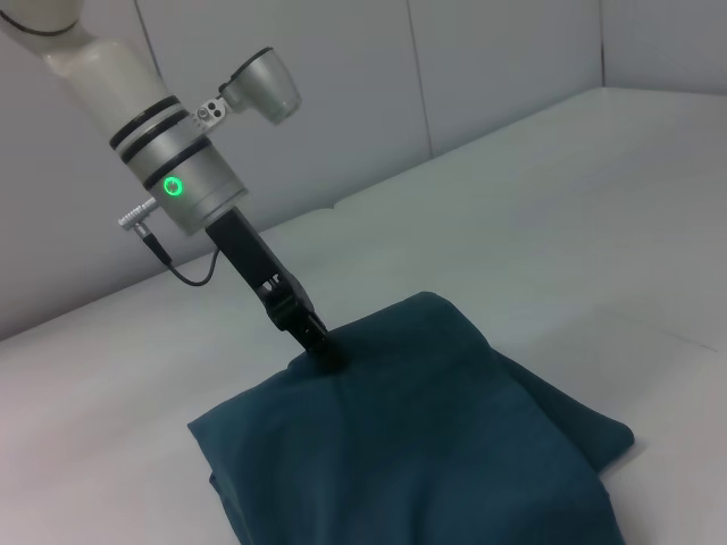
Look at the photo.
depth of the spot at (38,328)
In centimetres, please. ~84.4 cm
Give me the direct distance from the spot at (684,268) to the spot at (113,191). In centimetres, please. ~66.7 cm
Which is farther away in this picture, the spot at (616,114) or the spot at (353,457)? the spot at (616,114)
